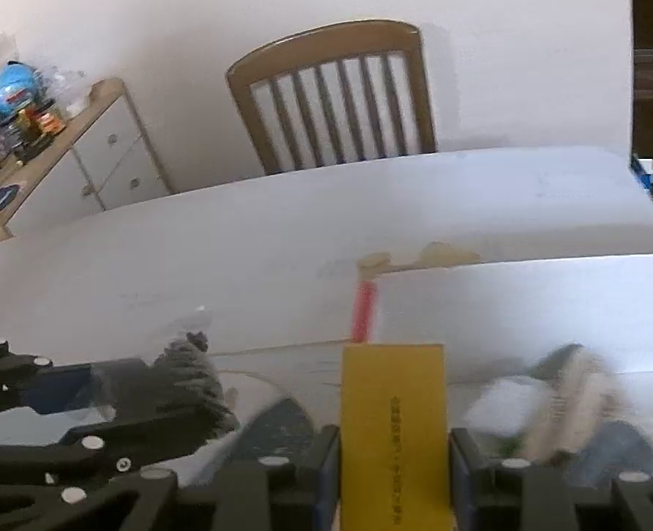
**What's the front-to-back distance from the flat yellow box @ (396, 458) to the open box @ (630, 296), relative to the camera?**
around 0.179m

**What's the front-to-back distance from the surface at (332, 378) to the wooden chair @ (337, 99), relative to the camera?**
around 0.870m

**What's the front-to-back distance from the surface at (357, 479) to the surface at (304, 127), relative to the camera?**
around 1.190m

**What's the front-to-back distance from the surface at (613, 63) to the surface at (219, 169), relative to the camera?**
around 0.344m

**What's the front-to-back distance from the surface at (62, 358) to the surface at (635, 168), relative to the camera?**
around 0.824m

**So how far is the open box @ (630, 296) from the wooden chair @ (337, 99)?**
around 1.095m

